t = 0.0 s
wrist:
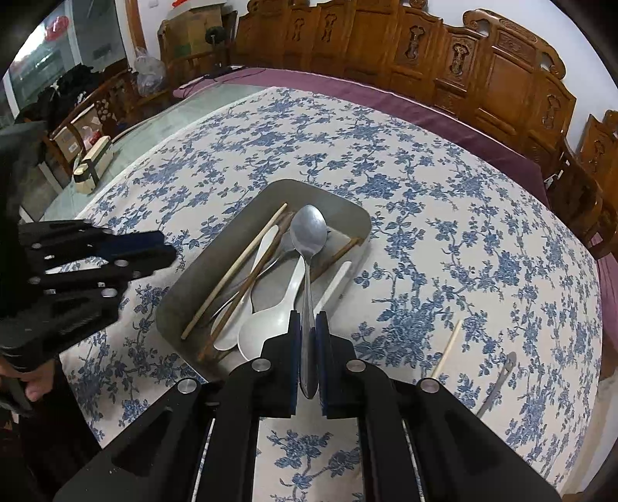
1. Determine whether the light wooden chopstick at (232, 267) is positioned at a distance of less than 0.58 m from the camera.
Yes.
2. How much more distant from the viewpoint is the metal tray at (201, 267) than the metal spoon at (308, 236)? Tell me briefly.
Roughly 0.039 m.
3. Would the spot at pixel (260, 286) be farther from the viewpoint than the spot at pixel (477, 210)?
No.
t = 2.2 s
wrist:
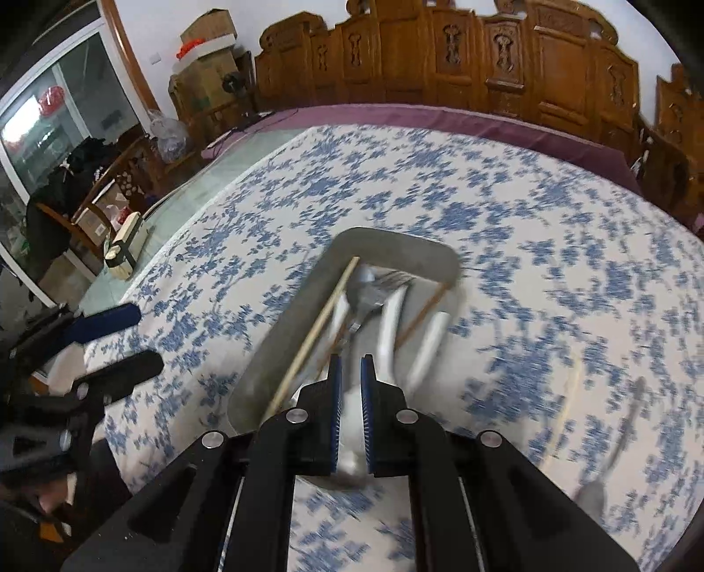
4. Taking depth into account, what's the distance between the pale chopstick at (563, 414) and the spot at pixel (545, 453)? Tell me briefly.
Close to 0.037 m.
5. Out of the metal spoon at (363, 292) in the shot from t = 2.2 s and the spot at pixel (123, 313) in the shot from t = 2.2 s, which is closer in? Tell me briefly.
I'd say the spot at pixel (123, 313) in the shot from t = 2.2 s.
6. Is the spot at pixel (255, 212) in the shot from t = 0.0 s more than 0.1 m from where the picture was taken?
Yes.
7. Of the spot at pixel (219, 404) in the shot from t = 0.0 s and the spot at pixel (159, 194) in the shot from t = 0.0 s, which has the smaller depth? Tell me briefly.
The spot at pixel (219, 404) in the shot from t = 0.0 s is the nearer one.
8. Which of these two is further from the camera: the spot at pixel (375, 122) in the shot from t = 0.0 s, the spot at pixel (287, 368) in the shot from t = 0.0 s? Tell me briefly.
The spot at pixel (375, 122) in the shot from t = 0.0 s is the farther one.
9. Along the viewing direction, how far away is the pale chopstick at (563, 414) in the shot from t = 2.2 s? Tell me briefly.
It's 0.158 m away.
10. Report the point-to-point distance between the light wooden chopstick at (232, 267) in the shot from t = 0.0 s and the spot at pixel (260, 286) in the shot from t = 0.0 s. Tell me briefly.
~0.036 m
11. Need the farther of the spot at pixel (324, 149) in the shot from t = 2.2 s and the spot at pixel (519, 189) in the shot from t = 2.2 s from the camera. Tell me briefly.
The spot at pixel (324, 149) in the shot from t = 2.2 s is more distant.
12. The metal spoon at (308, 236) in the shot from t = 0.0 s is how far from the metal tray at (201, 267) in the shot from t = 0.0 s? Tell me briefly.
Around 0.112 m.
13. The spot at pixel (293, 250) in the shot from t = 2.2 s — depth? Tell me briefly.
The depth is 0.339 m.
